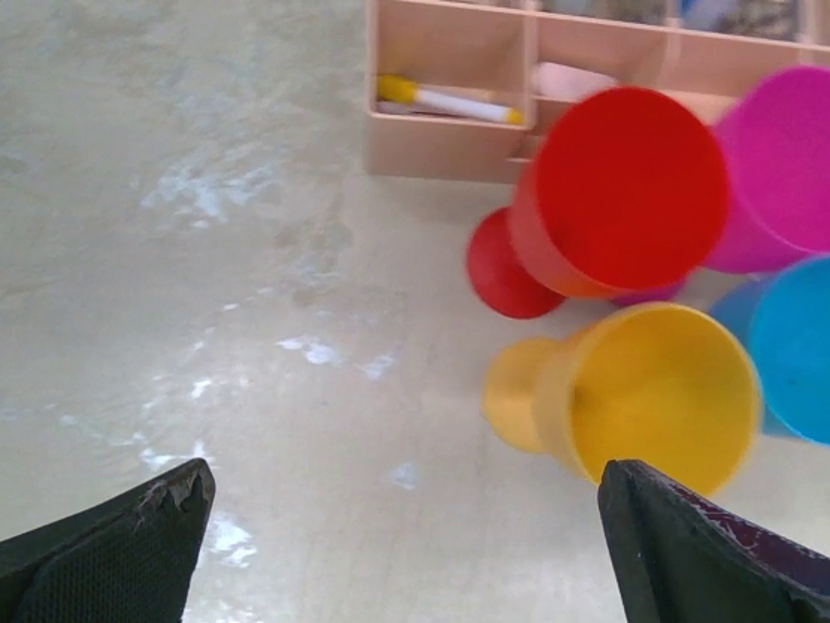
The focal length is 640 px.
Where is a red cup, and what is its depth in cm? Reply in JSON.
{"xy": [608, 230], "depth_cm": 29.8}
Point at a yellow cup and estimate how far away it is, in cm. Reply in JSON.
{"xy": [639, 389], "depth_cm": 33.1}
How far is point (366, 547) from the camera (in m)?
0.395
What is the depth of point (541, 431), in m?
0.288
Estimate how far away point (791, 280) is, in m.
0.283
